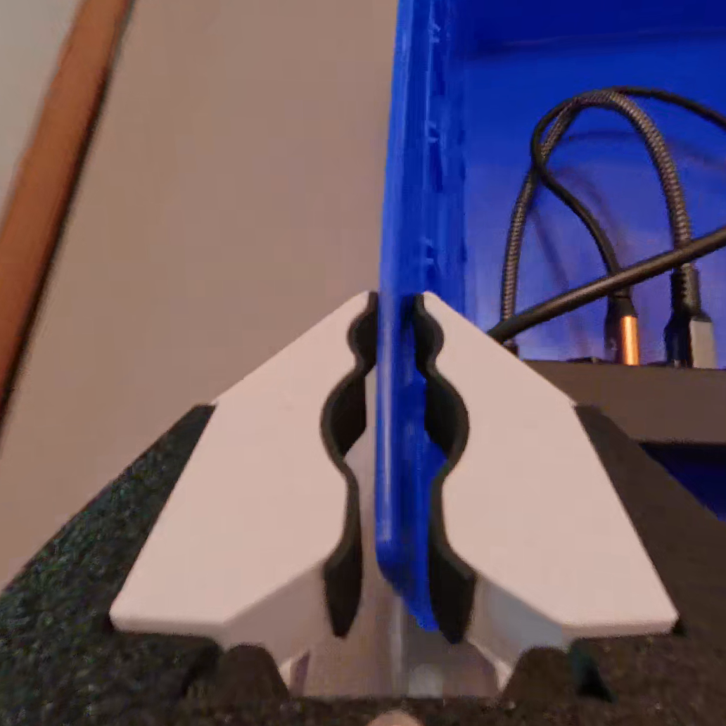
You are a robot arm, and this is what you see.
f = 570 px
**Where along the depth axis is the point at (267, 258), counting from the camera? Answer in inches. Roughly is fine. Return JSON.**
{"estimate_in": 11}

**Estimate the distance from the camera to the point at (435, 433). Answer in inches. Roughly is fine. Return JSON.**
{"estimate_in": 4}

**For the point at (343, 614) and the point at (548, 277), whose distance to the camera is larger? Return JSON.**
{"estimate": "point at (548, 277)"}

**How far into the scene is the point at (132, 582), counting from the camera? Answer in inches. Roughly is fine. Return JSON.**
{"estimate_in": 3}

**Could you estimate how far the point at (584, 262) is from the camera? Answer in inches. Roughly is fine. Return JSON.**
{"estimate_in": 9}

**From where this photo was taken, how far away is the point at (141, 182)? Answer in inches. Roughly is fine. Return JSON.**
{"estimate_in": 12}

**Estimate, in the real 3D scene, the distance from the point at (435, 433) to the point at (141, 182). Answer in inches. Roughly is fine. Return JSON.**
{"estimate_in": 10}

